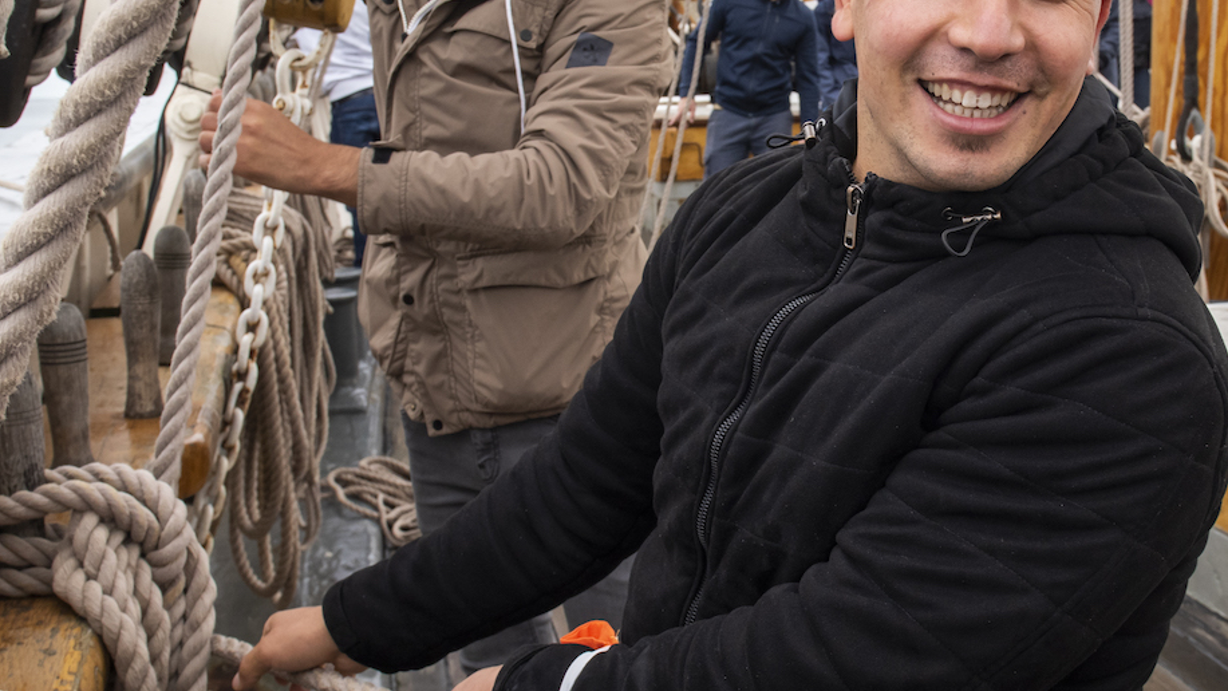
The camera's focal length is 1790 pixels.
depth reading for the coiled rope seen at [276, 391]: 1.96 metres
